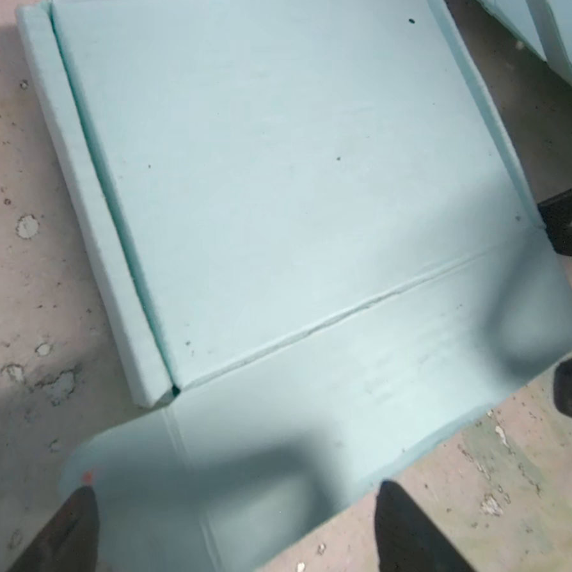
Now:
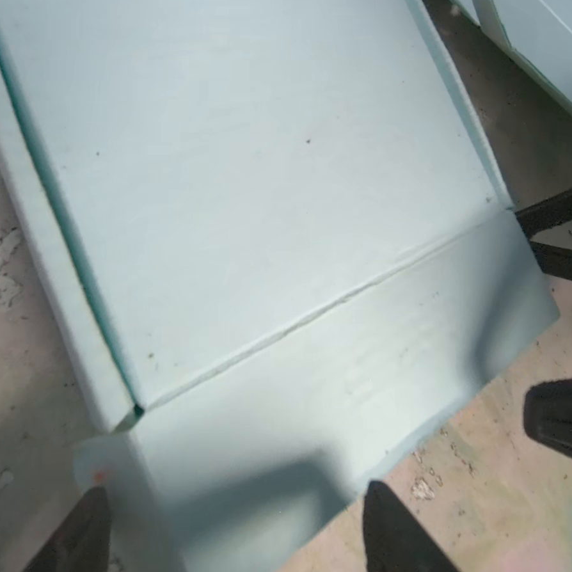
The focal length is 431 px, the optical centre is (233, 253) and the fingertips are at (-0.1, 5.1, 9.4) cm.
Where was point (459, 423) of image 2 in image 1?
[527, 444]
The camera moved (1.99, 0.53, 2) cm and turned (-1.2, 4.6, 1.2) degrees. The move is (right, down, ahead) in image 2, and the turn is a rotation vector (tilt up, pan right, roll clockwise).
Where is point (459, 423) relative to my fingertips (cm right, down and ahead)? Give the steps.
In image 1: (527, 444)
Lens distortion: small
Without the rotation = (527, 444) rotated by (1.2, -4.6, -1.2) degrees = (480, 419)
Shift in x = 480 − 459 = 21 px
Pixels from centre = 480 − 233 = 247 px
Depth = (focal length × move right − pixels from centre × move ahead) ÷ shift = (431 × 1.99 − 247 × 2) ÷ 21 = (857.69 − 494) ÷ 21 = 363.69 ÷ 21 = 17.3 cm
Right of the camera ≈ 9.1 cm
Down from the camera ≈ 6.4 cm
From the fingertips = (right, down, depth) − fingertips = (9.1, 6.4, 17.3) − (-0.1, 5.1, 9.4) = (9.2, 1.3, 7.9) cm
Between the fingers? no
